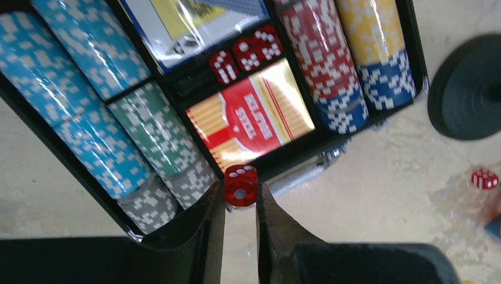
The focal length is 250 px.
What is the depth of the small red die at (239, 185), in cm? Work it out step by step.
Actual size: about 1.7 cm
Endpoints: (224, 185), (257, 185)
Size in the image = 257 - 224 = 33 px
Distance from the camera = focal length * actual size / size in the image = 250 * 1.7 / 33 = 12.9 cm
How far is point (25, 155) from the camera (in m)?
0.222
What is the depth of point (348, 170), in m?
0.278
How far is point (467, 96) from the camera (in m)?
0.247
